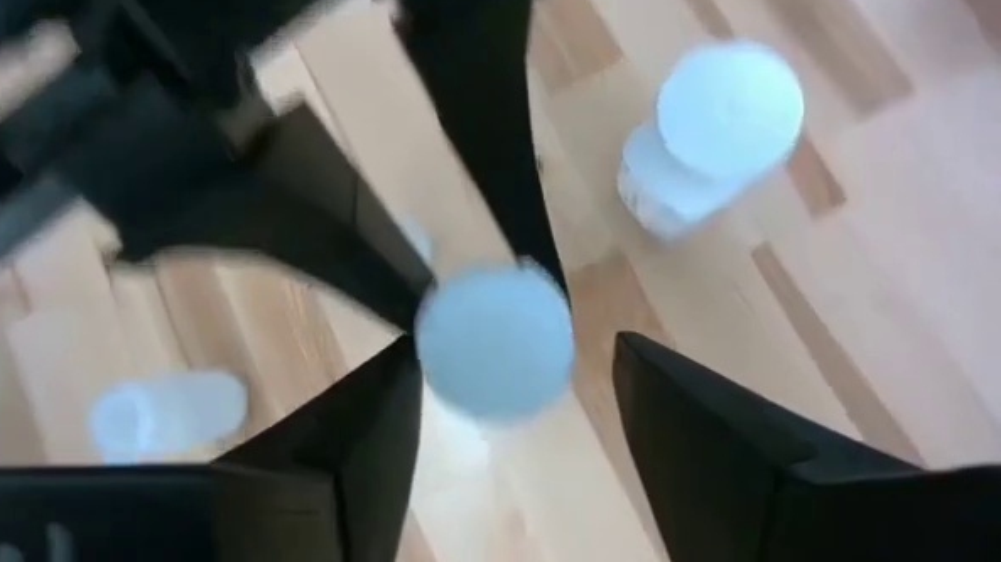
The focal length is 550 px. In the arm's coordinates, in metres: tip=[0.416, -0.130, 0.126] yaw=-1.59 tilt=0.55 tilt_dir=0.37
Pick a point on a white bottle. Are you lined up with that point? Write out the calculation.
White bottle: pixel (162, 416)
Going straight down, the gripper lands at: (516, 359)
Offset right in the picture ~ -0.149 m
Offset up in the picture ~ -0.023 m
Picture right, in the arm's axes = (cos(yaw), sin(yaw)) = (cos(-1.59), sin(-1.59)) = (-0.019, -1.000)
Picture up, in the arm's axes = (-sin(yaw), cos(yaw)) = (1.000, -0.019)
Move = offset right * picture right + offset up * picture up = -0.149 * (-0.019, -1.000) + (-0.023) * (1.000, -0.019) = (-0.020, 0.149) m
Target = tip + move = (0.416, -0.130) + (-0.020, 0.149) = (0.396, 0.019) m
Length of the move = sqrt((-0.020)**2 + 0.149**2) = 0.150 m
Lined up (within 0.02 m)? 0.150 >= 0.02, so no
